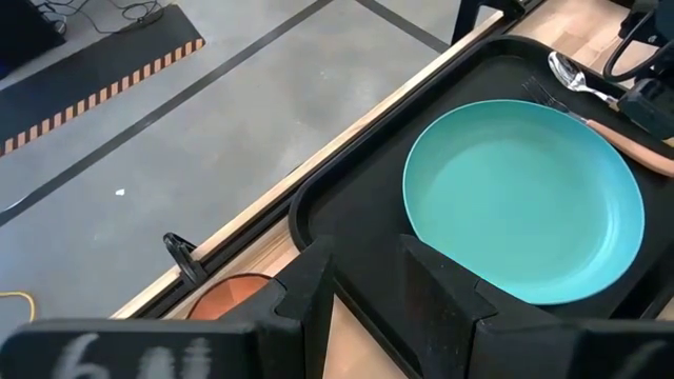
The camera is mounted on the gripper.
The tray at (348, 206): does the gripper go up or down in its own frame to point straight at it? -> down
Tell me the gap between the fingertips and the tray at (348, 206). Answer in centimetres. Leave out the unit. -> 32.7
